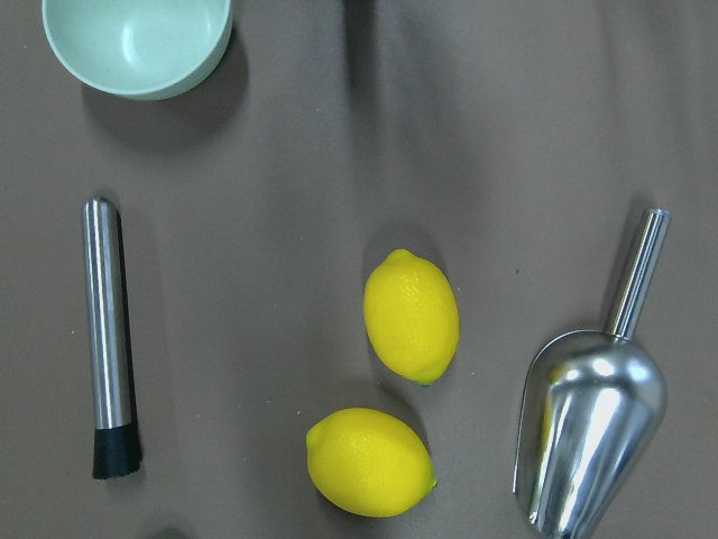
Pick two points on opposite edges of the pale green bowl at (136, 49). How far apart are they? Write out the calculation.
Physical size ≈ 11.8 cm
Opposite edges: (53, 49), (224, 49)
Size in the image = 224 − 53 = 171 px
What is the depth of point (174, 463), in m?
0.39
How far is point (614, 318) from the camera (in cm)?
37.1
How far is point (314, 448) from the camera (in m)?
0.34
